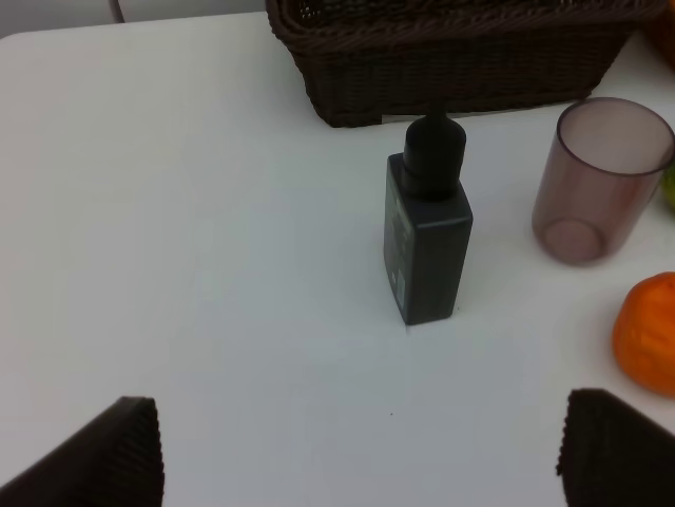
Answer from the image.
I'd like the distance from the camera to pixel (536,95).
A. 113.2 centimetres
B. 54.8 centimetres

B

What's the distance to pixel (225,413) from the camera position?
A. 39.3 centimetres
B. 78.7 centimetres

A

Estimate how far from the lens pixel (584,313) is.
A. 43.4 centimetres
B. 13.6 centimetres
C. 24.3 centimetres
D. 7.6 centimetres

A

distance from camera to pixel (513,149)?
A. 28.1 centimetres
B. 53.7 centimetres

B

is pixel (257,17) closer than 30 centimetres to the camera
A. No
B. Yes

A

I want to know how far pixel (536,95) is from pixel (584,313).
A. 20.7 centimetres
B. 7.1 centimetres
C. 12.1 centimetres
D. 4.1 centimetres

A

